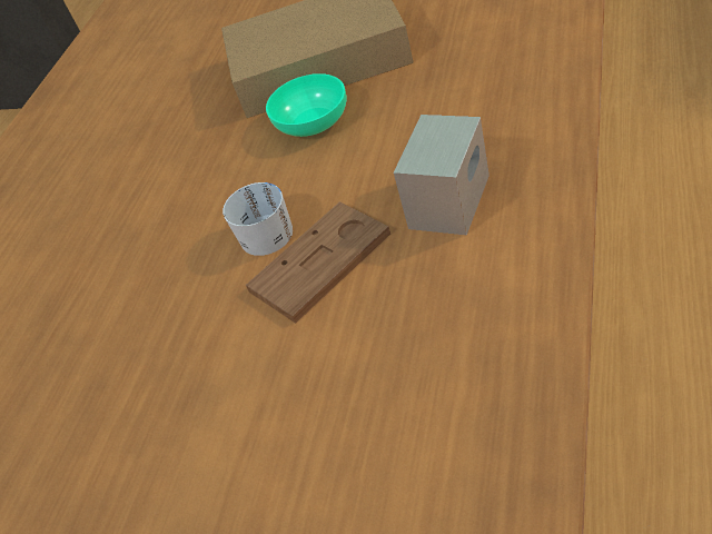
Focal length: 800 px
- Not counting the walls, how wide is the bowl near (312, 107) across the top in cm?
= 8
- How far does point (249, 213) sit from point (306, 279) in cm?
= 11
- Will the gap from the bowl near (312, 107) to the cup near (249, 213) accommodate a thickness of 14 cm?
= No
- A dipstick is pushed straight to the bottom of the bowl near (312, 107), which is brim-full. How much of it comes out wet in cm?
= 3
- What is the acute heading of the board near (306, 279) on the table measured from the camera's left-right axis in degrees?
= 46
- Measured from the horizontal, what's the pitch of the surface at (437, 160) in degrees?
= 0
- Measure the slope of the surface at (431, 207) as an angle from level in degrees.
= 90
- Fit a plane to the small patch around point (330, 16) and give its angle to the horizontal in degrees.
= 0
